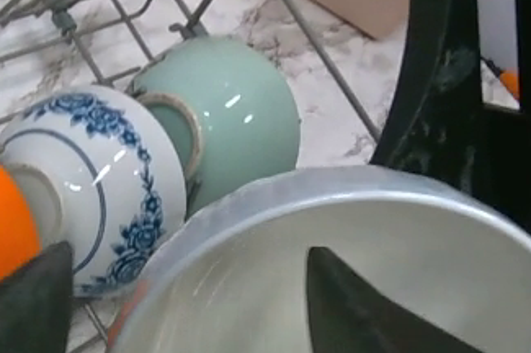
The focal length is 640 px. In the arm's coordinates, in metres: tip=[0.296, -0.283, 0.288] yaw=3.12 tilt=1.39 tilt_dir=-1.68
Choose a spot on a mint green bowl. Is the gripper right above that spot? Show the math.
Mint green bowl: pixel (218, 97)
Where the gripper would land: (188, 260)
Gap right in the picture ≈ 0.069 m
Gap up in the picture ≈ 0.155 m
Picture right, in the arm's axes = (cos(yaw), sin(yaw)) = (cos(3.12), sin(3.12)) = (-1.000, 0.022)
Picture up, in the arm's axes = (-sin(yaw), cos(yaw)) = (-0.022, -1.000)
Move = gap right · picture right + gap up · picture up = 0.069 · (-1.000, 0.022) + 0.155 · (-0.022, -1.000) = (-0.072, -0.153) m
New position = tip + move = (0.296, -0.283) + (-0.072, -0.153) = (0.224, -0.436) m
Length of the move = √((-0.072)² + (-0.153)²) = 0.169 m
Lined up (within 0.02 m)? 0.169 ≥ 0.02, so no
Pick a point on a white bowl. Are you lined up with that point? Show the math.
White bowl: pixel (93, 164)
Where the gripper would land: (188, 260)
Gap right in the picture ≈ 0.004 m
Gap up in the picture ≈ 0.098 m
Picture right, in the arm's axes = (cos(yaw), sin(yaw)) = (cos(3.12), sin(3.12)) = (-1.000, 0.022)
Picture up, in the arm's axes = (-sin(yaw), cos(yaw)) = (-0.022, -1.000)
Move = gap right · picture right + gap up · picture up = 0.004 · (-1.000, 0.022) + 0.098 · (-0.022, -1.000) = (-0.006, -0.098) m
New position = tip + move = (0.296, -0.283) + (-0.006, -0.098) = (0.290, -0.381) m
Length of the move = √((-0.006)² + (-0.098)²) = 0.098 m
Lined up (within 0.02 m)? 0.098 ≥ 0.02, so no
